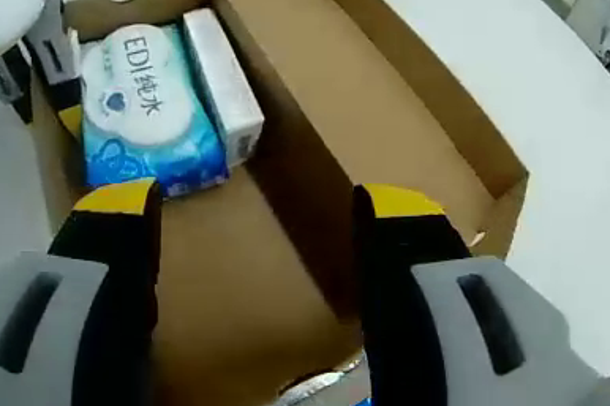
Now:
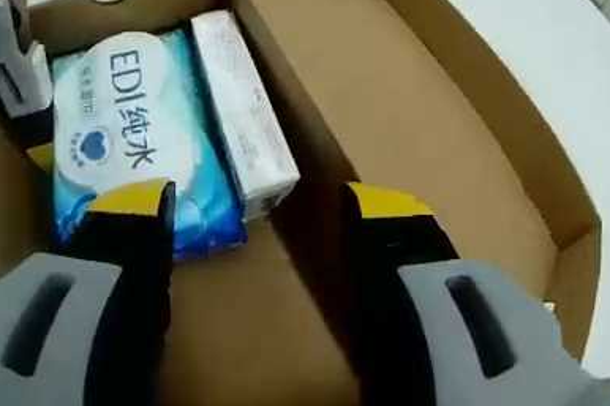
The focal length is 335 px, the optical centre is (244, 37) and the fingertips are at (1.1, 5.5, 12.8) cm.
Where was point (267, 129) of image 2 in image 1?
[241, 89]
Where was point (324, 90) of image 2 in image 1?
[287, 67]
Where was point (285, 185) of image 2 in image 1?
[254, 125]
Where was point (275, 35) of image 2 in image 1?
[248, 27]
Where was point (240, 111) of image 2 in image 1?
[222, 78]
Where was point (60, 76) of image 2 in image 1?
[86, 54]
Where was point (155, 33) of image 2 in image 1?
[157, 25]
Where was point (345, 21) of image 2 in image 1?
[299, 16]
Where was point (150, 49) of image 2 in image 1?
[154, 36]
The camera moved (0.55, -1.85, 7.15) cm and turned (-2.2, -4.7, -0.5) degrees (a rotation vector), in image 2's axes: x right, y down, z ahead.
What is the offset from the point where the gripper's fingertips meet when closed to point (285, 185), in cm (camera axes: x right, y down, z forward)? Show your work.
In image 1: (254, 125)
Lens distortion: too large to triangulate
Estimated depth ≈ 14.1 cm
Right of the camera ≈ 1.9 cm
Down from the camera ≈ 6.8 cm
Offset = (right, down, depth) − fingertips = (1.9, 6.8, 14.1) − (1.1, 5.5, 12.8) = (0.8, 1.3, 1.3) cm
If I closed now, would that point be between the fingertips? maybe
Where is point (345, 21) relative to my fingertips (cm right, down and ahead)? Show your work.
In image 1: (299, 16)
Lens distortion: small
Corrected for the turn = (299, 16) rotated by (2.2, 4.7, 0.5) degrees = (328, 3)
Shift in y = 3 − 21 = -18 px
Pixels from centre = 3 − 37 = -34 px
Depth = (focal length × move down − pixels from centre × move ahead) / shift = (335 × (-1.85) − (-34) × 7.15) / (-18) = (-619.75 − (-243.1)) / (-18) = -376.65 / (-18) = 20.9 cm
Right of the camera ≈ 6.5 cm
Down from the camera ≈ -1.0 cm
Offset = (right, down, depth) − fingertips = (6.5, -1.0, 20.9) − (1.1, 5.5, 12.8) = (5.4, -6.5, 8.1) cm
If I closed now, would that point be between the fingertips? no
